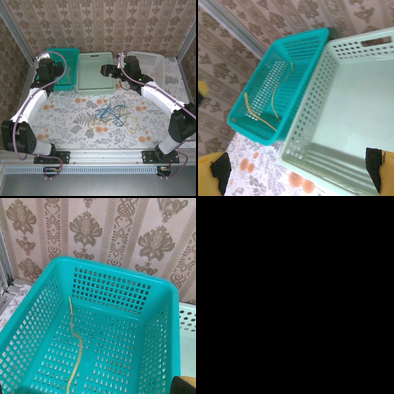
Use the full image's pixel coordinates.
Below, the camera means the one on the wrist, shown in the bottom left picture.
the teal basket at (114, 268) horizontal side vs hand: Right
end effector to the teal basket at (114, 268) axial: 13.0 in
